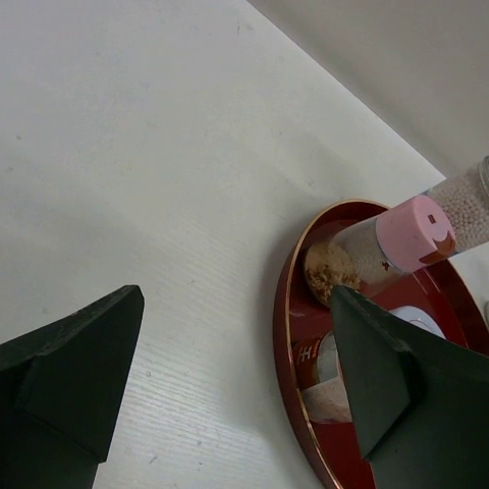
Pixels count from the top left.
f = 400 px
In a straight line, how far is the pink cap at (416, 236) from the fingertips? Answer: about 16 centimeters
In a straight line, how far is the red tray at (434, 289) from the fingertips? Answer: about 38 centimeters
